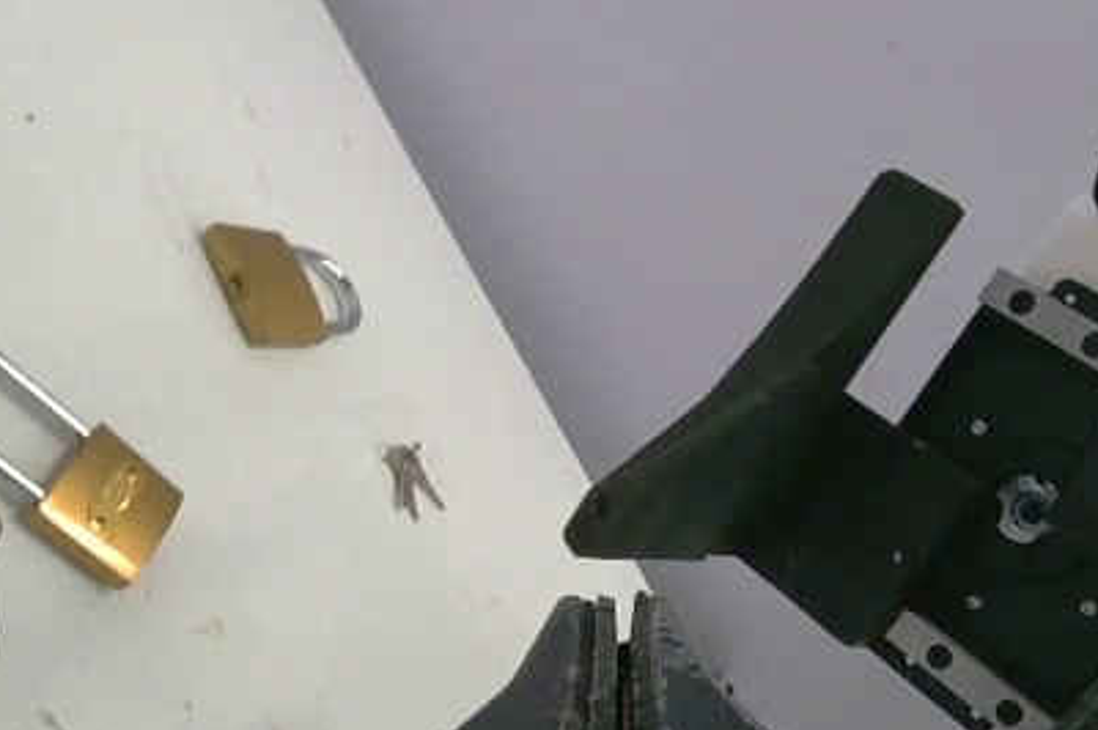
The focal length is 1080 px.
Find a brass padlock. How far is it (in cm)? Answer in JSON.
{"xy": [267, 273], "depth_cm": 56.4}
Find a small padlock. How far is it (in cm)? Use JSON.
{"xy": [108, 509], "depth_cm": 41.4}
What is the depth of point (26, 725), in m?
0.364
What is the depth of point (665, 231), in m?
0.802
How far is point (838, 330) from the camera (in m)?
0.240
